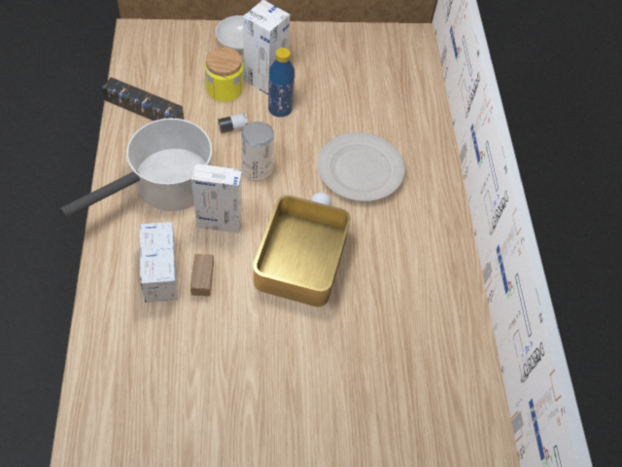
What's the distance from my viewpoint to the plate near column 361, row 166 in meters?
1.59 m

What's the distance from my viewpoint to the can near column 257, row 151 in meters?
1.47 m

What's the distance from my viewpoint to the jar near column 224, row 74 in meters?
1.60 m

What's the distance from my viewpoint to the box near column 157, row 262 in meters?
1.34 m

